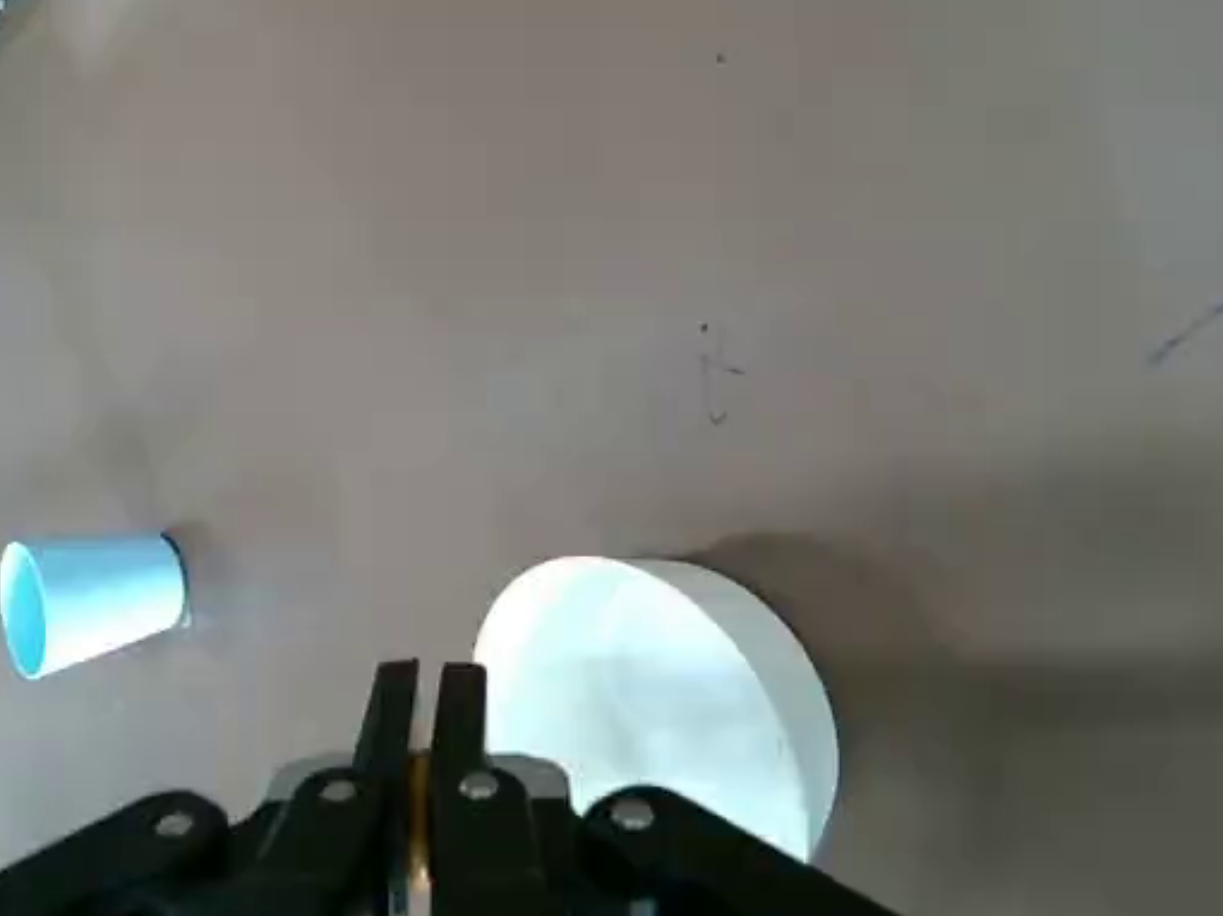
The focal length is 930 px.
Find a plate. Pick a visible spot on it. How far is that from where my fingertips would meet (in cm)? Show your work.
Where the fingertips would meet: at (439, 703), depth ≈ 15.6 cm
Plate: at (667, 696), depth ≈ 30.4 cm
Forward = object depth - fingertip depth = 30.4 - 15.6 = 14.8 cm
Right of the fingertips ≈ 6.7 cm
Down from the fingertips ≈ 5.0 cm
Straight-line distance = √(forward² + right² + down²) = √(14.8² + 6.7² + 5.0²) = 17.0 cm
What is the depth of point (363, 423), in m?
0.417
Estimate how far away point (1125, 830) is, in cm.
22.0
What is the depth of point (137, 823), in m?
0.101
